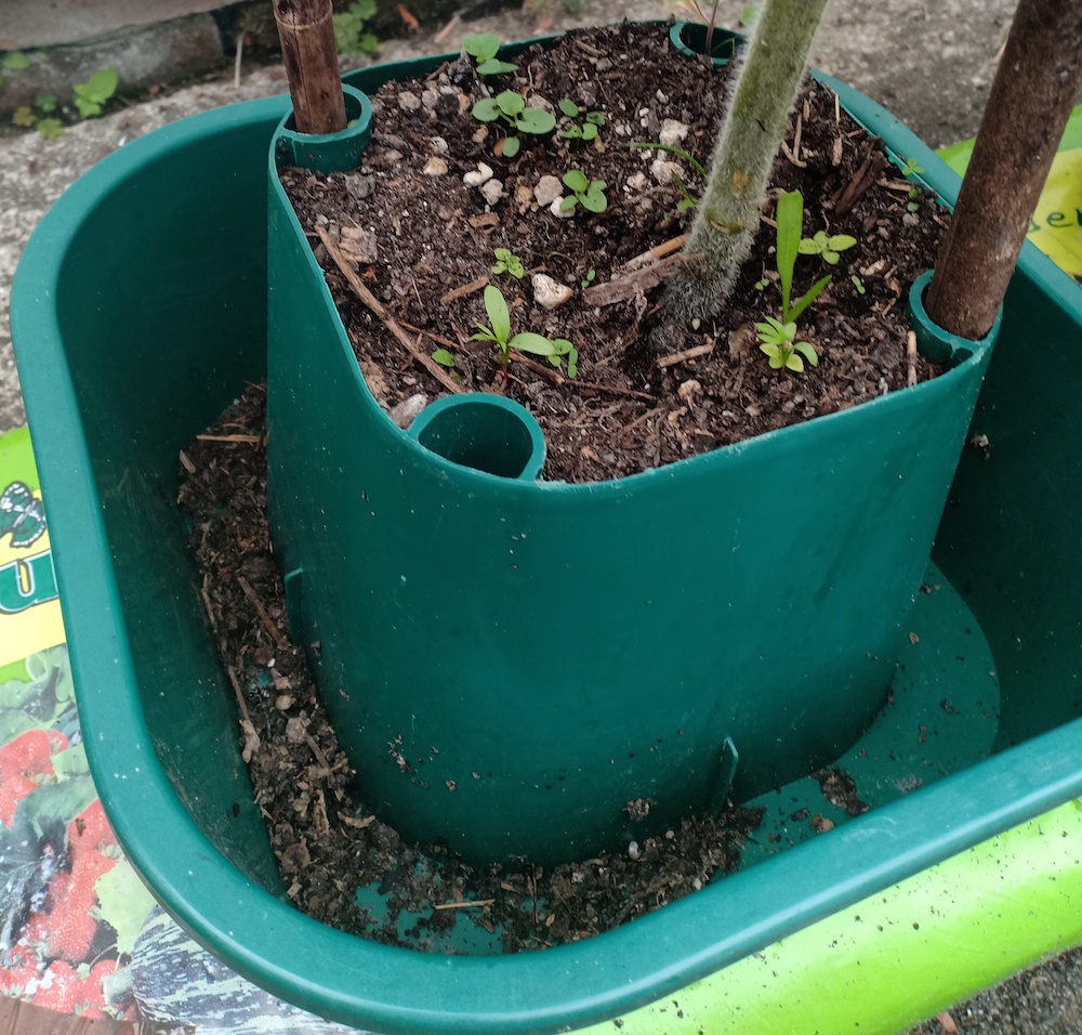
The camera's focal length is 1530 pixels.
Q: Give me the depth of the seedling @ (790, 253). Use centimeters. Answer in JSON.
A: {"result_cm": 48.6}
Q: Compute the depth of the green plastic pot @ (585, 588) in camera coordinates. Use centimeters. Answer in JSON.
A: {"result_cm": 45.3}
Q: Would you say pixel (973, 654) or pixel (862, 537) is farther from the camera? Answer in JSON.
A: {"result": "pixel (973, 654)"}
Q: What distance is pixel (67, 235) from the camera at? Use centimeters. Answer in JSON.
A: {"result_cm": 55.1}
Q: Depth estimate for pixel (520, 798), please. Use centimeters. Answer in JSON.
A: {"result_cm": 52.6}
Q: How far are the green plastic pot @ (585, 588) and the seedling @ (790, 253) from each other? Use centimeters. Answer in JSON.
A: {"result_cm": 12.8}
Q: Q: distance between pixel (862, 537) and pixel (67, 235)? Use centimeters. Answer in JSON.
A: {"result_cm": 30.0}
